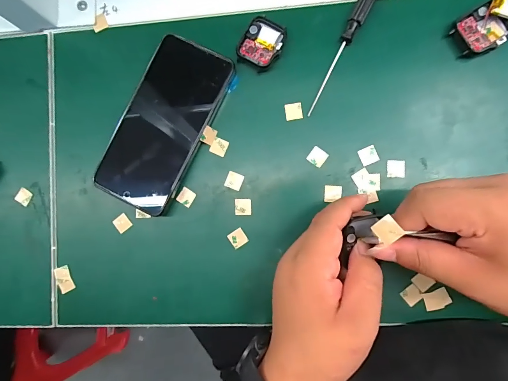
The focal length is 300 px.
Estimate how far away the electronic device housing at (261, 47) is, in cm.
28.4
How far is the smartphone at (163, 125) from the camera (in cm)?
29.0
